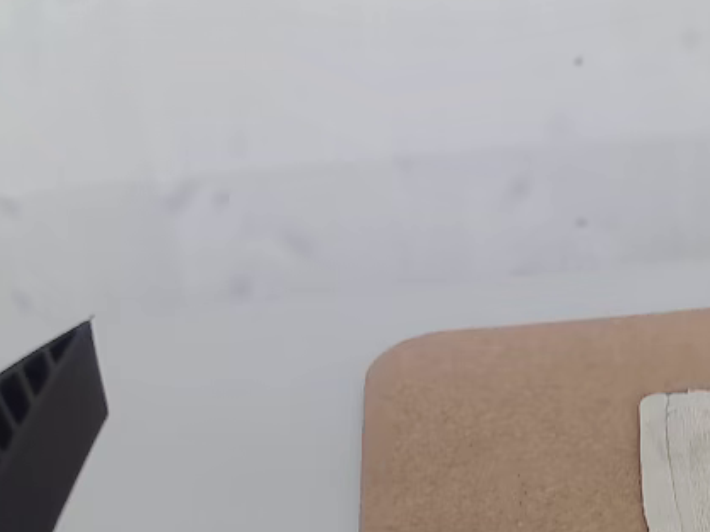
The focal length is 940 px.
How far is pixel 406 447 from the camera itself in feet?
1.354

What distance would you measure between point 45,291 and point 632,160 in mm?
507

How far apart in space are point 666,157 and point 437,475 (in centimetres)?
40.0

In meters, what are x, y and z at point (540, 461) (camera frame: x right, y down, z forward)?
(0.080, 0.085, 0.394)

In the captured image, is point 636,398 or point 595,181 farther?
point 595,181

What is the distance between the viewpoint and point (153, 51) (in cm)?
64.4

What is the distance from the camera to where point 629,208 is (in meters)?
0.721

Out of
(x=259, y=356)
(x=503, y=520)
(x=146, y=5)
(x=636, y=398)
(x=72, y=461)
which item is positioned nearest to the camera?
(x=72, y=461)

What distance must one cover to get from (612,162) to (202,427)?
403mm

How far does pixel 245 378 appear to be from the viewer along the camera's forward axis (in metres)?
0.467

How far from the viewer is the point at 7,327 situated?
20.82 inches

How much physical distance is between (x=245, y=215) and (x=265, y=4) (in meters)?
0.179

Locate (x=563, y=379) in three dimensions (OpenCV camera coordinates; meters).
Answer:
(0.098, 0.054, 0.432)

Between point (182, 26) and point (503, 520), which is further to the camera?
point (182, 26)

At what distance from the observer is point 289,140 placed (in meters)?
0.688

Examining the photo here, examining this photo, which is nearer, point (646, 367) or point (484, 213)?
point (646, 367)

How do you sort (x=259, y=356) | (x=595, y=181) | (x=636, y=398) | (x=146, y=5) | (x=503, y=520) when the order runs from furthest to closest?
1. (x=595, y=181)
2. (x=146, y=5)
3. (x=259, y=356)
4. (x=636, y=398)
5. (x=503, y=520)

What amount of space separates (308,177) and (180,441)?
0.316 meters

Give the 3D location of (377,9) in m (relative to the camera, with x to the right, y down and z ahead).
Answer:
(0.014, -0.175, 0.622)

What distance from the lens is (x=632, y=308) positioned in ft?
1.540

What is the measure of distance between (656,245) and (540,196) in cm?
11.4

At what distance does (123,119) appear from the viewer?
26.74 inches

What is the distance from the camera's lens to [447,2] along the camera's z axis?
0.619 metres
